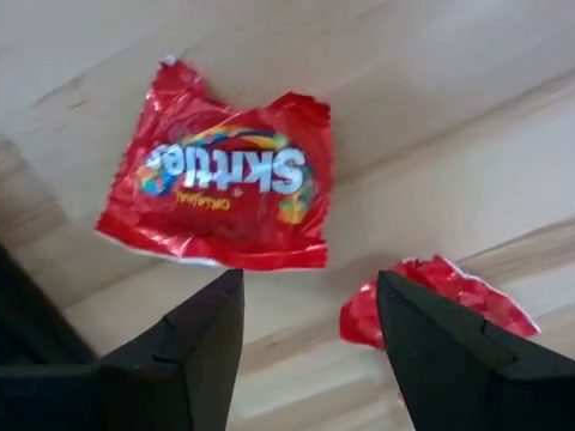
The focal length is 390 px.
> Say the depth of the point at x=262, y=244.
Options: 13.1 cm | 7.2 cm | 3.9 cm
13.1 cm
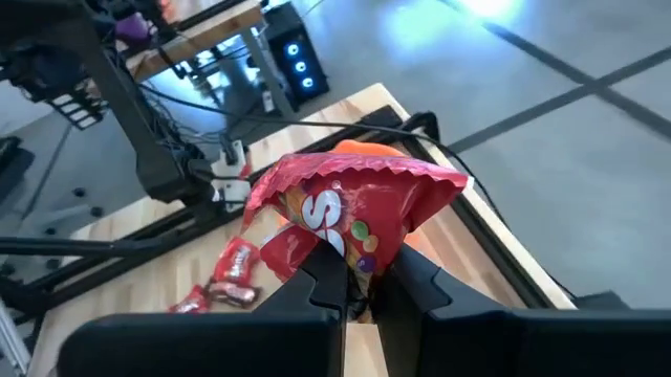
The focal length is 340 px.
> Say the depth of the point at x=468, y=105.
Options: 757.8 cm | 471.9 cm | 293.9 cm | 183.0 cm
183.0 cm
